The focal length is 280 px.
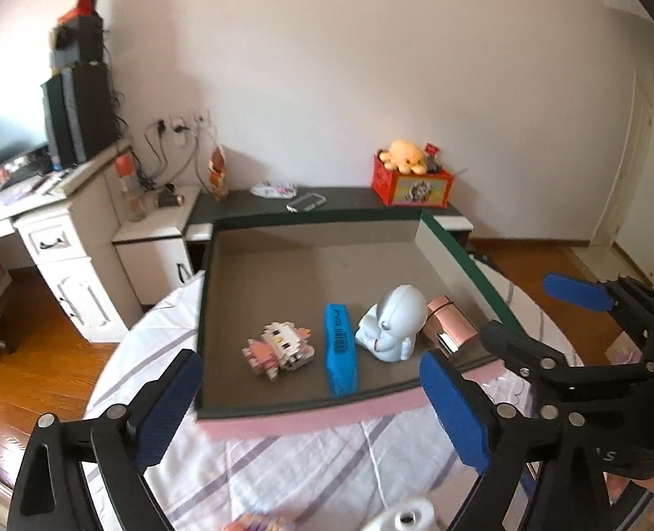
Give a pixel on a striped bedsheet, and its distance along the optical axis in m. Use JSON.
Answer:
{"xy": [306, 471], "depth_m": 0.165}

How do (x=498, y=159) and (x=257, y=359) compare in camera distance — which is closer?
(x=257, y=359)

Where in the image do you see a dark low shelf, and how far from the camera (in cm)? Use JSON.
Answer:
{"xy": [343, 200], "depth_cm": 118.3}

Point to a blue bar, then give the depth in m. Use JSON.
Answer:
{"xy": [341, 348], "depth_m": 0.235}

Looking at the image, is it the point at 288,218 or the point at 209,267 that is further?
the point at 288,218

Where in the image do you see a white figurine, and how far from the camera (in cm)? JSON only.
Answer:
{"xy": [392, 323], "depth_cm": 21.2}

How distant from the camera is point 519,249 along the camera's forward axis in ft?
5.95

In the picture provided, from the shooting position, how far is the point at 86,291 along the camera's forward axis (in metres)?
0.74

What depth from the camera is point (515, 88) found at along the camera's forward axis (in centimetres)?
108.0

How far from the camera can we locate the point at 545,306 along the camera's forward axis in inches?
53.47

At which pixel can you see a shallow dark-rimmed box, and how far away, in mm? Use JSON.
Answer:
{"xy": [297, 411], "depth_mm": 160}

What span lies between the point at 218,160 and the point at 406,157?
2.488 ft

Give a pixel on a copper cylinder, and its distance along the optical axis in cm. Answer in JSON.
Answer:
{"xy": [450, 324], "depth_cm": 23.2}

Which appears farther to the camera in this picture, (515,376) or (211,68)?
(211,68)

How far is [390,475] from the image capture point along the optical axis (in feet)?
0.55

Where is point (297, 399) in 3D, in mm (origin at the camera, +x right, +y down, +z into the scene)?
(-23, 106, 207)

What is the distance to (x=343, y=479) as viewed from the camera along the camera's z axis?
0.16m

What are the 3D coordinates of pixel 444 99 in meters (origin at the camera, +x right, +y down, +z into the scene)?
(0.569, -0.787, 1.100)

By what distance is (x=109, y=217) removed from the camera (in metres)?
0.79

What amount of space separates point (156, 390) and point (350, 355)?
17.7cm

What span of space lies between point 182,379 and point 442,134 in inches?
57.76

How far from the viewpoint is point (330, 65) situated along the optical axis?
94.2cm

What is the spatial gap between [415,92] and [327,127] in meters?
0.45
